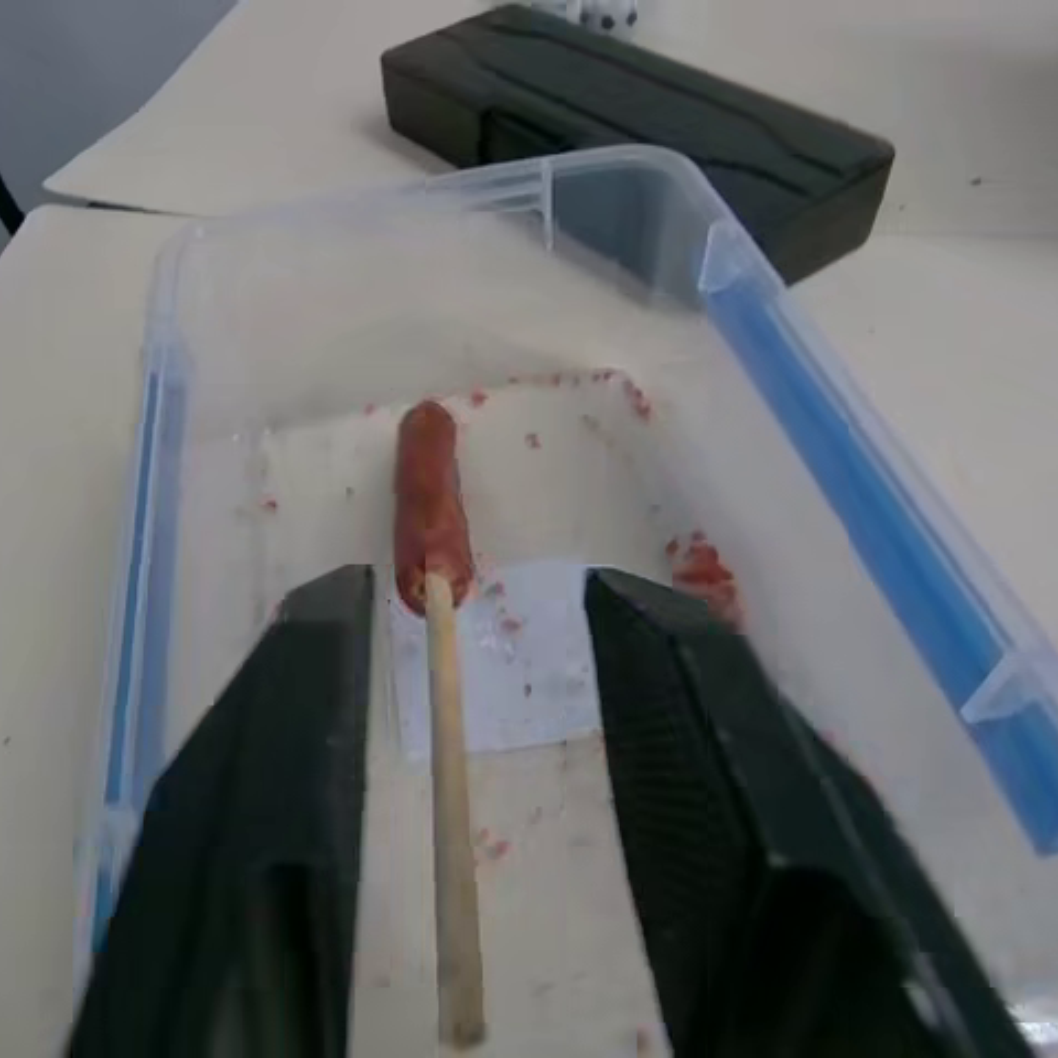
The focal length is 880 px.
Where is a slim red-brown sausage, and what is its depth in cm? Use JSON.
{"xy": [433, 530], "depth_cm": 18.1}
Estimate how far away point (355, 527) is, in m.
0.250
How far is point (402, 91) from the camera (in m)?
0.409
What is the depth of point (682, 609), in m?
0.079
